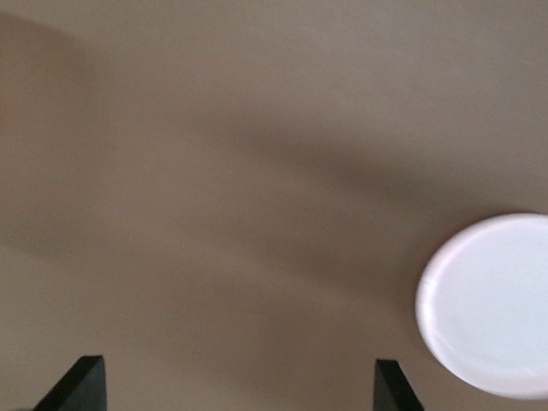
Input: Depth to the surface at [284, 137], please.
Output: 0.447 metres.
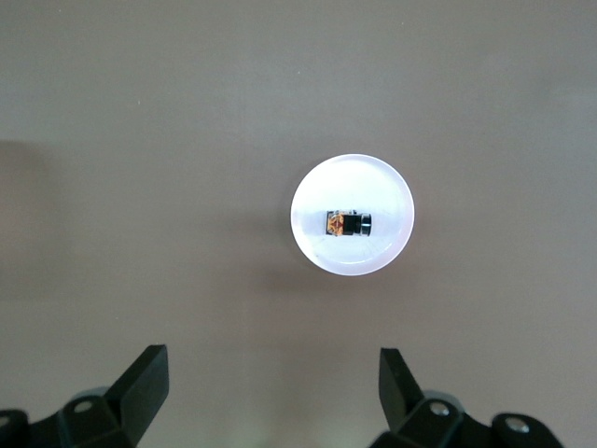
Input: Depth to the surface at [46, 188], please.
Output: 0.558 metres.
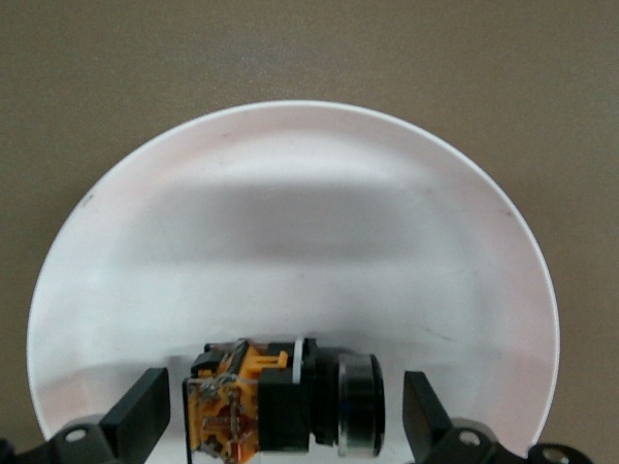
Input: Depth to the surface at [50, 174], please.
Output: 0.142 metres.
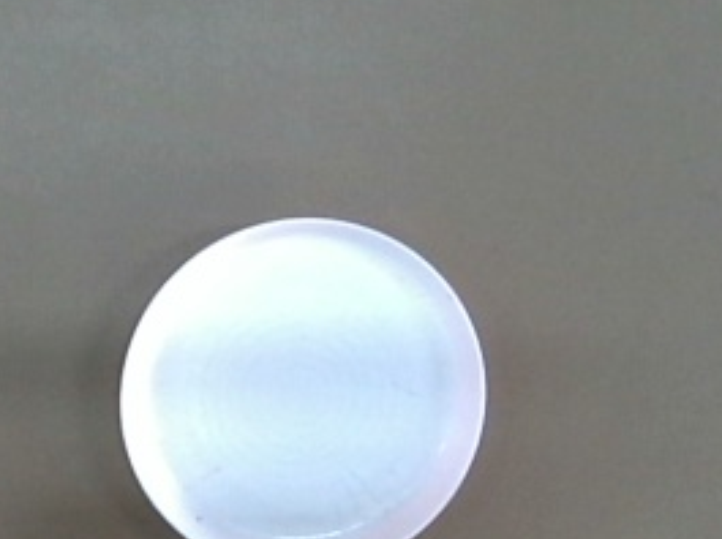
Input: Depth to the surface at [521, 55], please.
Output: 0.554 metres.
